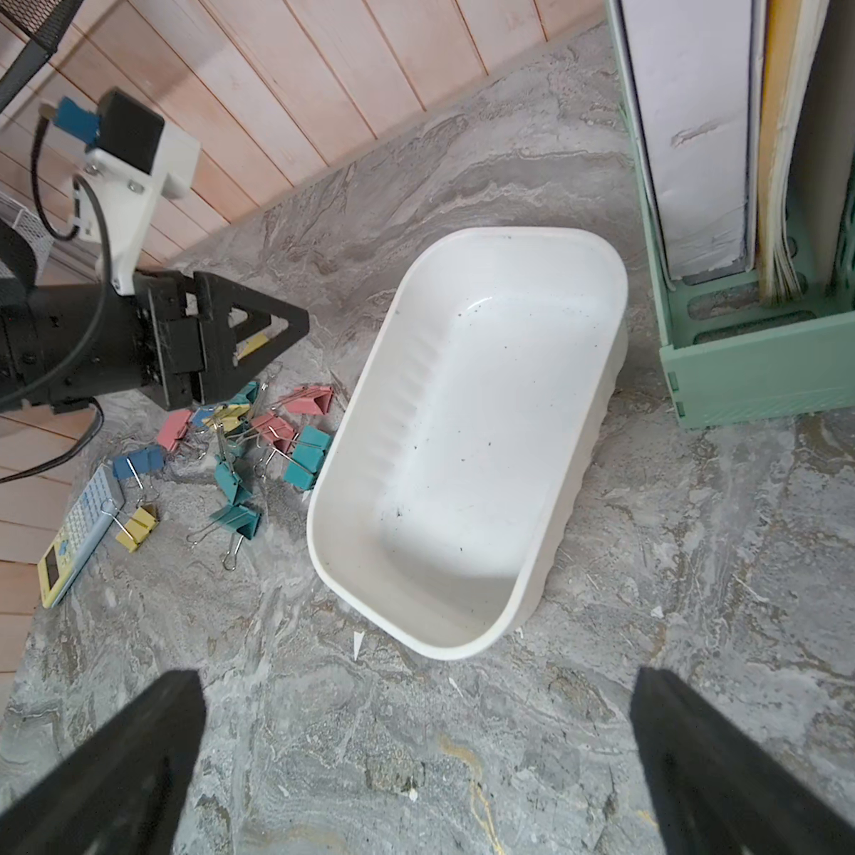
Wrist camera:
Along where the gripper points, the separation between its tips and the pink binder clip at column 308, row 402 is 36 centimeters.
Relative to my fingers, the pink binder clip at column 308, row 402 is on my left.
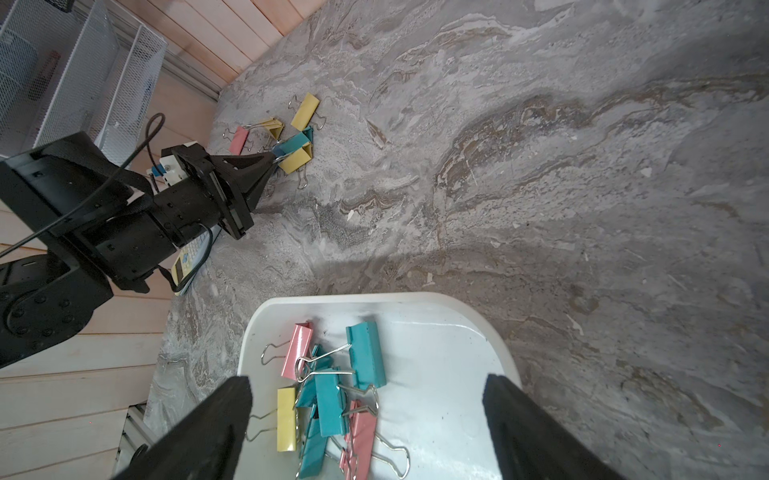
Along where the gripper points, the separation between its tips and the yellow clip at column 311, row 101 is 38 centimeters.
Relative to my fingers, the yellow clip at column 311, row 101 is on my left.
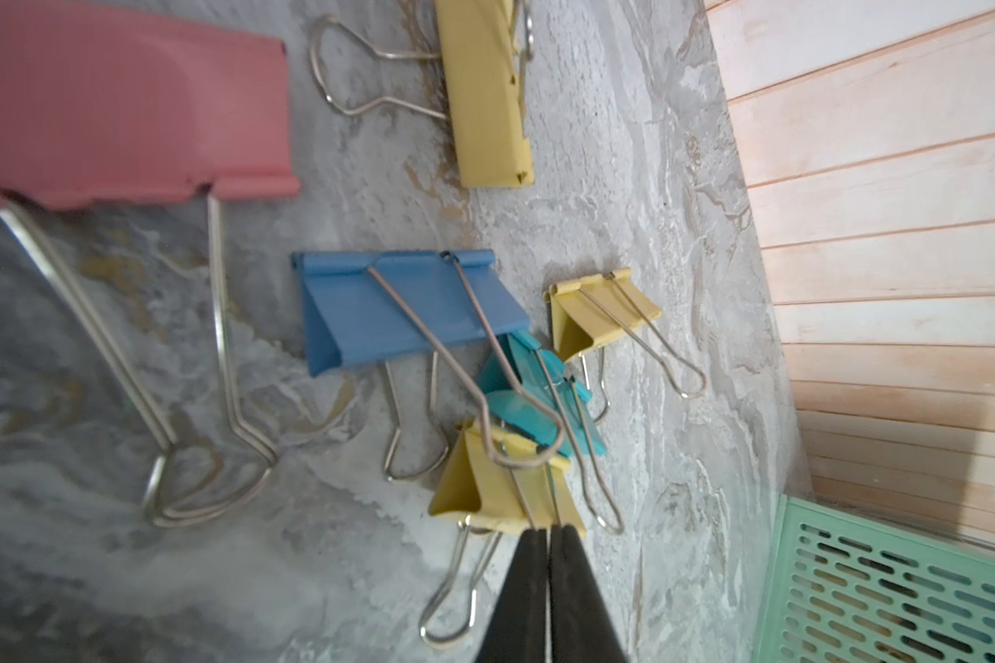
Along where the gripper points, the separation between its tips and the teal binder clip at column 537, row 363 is 5 centimeters.
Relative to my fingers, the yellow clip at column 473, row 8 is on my left.
